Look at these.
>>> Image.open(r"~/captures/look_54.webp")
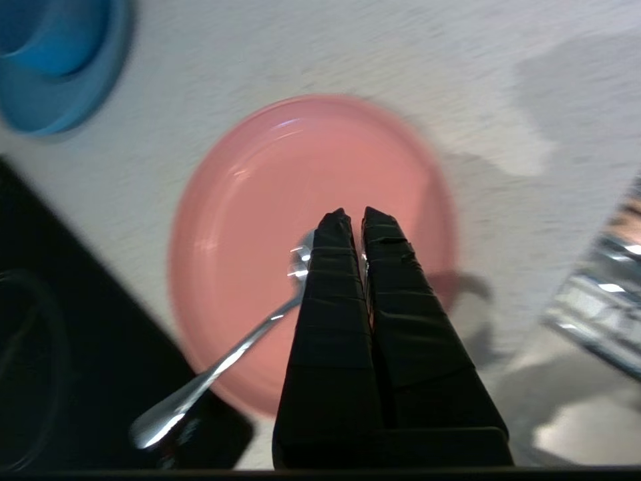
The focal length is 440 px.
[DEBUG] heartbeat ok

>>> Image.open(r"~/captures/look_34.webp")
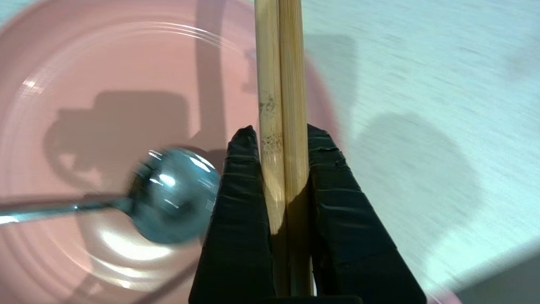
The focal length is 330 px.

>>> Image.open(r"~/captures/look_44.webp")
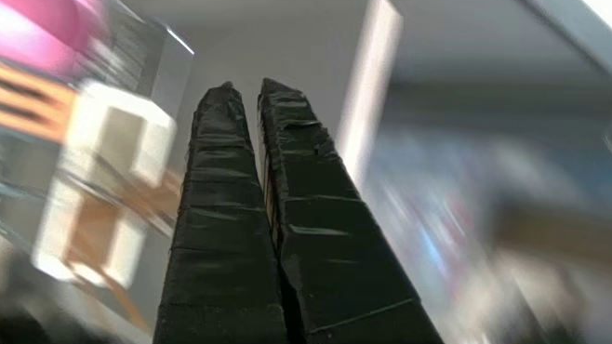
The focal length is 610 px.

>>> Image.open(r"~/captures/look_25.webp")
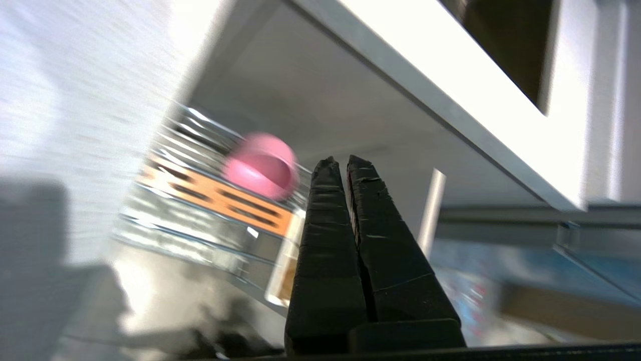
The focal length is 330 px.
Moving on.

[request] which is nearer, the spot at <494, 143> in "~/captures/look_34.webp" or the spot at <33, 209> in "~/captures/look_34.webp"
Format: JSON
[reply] {"value": "spot at <33, 209> in \"~/captures/look_34.webp\""}
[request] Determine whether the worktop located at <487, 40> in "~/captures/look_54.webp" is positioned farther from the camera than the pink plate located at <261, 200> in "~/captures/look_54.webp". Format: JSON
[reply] {"value": false}
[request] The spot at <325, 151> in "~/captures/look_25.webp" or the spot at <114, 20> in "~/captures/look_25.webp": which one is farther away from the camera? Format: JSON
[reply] {"value": "spot at <325, 151> in \"~/captures/look_25.webp\""}
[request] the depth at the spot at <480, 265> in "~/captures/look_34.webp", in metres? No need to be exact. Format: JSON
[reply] {"value_m": 0.23}
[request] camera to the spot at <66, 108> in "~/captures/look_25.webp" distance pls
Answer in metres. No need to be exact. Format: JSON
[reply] {"value_m": 0.20}
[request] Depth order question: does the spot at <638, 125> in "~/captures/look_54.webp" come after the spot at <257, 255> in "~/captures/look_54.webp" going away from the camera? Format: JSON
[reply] {"value": false}
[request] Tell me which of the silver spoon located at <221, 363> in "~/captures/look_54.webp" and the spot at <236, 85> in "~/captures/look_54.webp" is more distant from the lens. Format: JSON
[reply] {"value": "spot at <236, 85> in \"~/captures/look_54.webp\""}
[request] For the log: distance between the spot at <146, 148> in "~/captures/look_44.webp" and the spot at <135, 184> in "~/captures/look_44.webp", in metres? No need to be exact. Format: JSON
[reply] {"value_m": 0.04}
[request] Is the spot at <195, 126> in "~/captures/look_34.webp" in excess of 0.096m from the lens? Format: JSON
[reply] {"value": true}
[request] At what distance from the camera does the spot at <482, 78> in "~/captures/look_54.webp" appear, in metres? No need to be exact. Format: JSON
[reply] {"value_m": 0.26}
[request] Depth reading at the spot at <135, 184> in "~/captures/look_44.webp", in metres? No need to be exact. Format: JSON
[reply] {"value_m": 0.57}
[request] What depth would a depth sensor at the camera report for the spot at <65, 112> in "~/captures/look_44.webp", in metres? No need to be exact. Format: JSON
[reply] {"value_m": 0.52}
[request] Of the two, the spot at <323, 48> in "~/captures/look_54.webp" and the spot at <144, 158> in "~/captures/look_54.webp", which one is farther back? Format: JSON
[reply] {"value": "spot at <144, 158> in \"~/captures/look_54.webp\""}
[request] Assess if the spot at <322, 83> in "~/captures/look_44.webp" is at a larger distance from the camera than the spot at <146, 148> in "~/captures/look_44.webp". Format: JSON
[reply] {"value": false}
